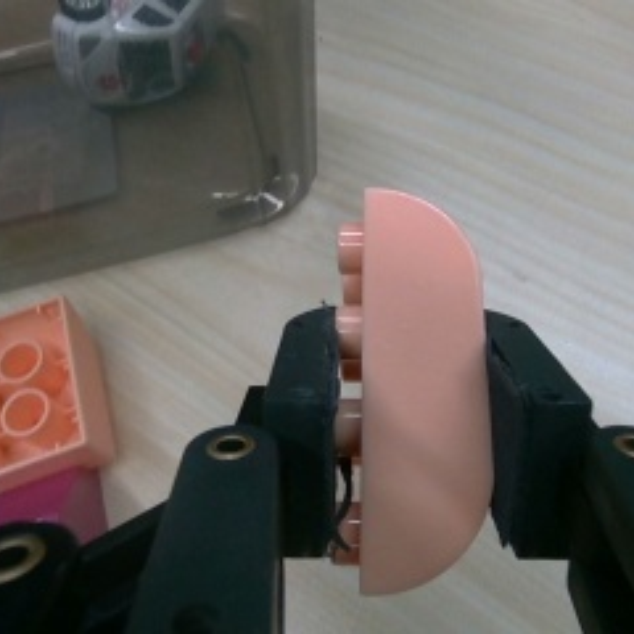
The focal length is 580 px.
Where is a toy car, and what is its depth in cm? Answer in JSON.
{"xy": [128, 43], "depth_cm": 19.8}
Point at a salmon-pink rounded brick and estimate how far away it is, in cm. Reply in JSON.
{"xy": [421, 384], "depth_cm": 9.3}
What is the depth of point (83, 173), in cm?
21.6
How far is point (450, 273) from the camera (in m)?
0.103
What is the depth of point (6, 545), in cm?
5.8
